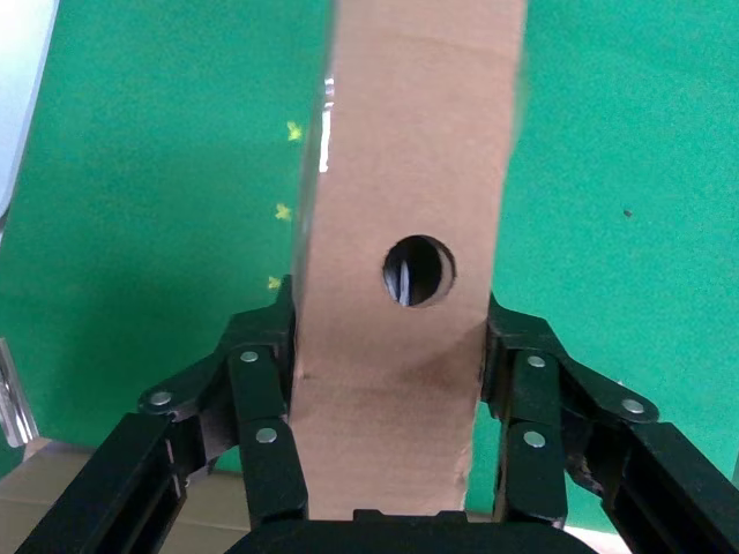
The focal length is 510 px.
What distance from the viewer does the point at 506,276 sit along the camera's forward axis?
0.402 meters

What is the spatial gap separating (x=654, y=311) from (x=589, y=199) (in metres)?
0.106

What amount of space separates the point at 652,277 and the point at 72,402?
45.9cm

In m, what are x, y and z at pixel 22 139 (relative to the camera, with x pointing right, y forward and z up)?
(-0.261, 0.369, 0.104)

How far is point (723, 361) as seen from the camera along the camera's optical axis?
1.374 ft

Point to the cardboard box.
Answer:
(404, 174)

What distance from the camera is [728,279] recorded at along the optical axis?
1.384ft

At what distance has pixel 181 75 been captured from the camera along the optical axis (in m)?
0.374

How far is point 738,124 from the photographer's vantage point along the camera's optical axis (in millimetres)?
422

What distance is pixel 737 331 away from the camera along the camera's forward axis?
421 mm

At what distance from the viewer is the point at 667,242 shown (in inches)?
16.40

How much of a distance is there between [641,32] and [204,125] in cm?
35.6

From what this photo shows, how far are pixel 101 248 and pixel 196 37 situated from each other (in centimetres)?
17.4

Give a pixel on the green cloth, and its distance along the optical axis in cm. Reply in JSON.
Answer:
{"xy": [151, 208], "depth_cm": 37.1}

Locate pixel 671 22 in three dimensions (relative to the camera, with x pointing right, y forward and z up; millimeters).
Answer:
(246, 417, 208)

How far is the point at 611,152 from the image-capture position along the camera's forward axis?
411 mm
